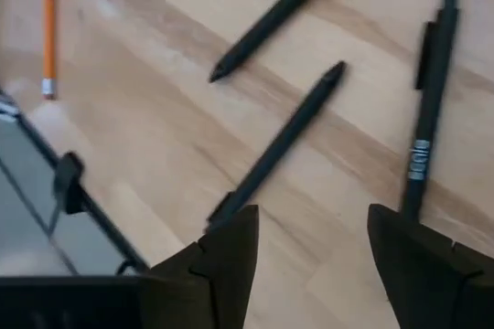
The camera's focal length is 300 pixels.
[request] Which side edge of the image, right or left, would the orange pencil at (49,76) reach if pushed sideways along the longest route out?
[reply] right
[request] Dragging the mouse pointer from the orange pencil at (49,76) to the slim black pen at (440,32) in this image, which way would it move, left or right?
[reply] right
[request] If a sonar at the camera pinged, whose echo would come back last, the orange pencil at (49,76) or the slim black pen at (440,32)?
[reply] the orange pencil
